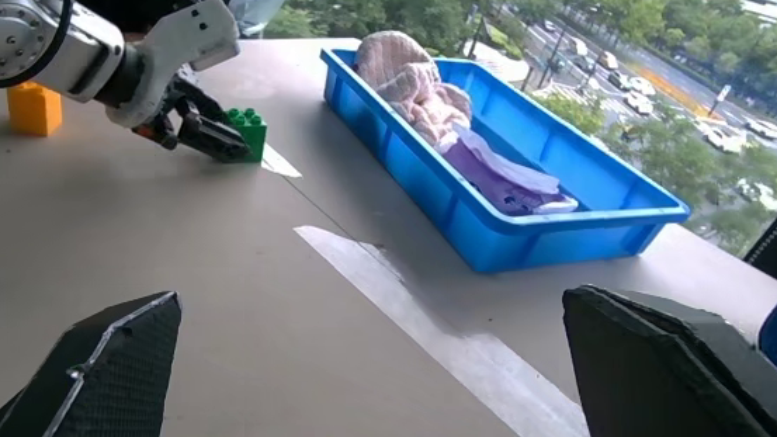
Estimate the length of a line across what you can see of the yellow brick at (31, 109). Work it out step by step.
Actual size: about 4.1 cm
Endpoints: (9, 109), (62, 109)
Size in the image = 62 - 9 = 53 px
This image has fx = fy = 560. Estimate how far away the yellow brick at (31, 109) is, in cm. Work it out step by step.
Distance = focal length * actual size / size in the image = 560 * 4.1 / 53 = 43.3 cm
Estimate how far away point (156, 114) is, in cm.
41.4
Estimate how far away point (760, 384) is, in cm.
6.3
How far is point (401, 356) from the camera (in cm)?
33.9
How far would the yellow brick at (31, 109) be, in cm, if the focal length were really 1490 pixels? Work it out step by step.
Distance = focal length * actual size / size in the image = 1490 * 4.1 / 53 = 115.3 cm
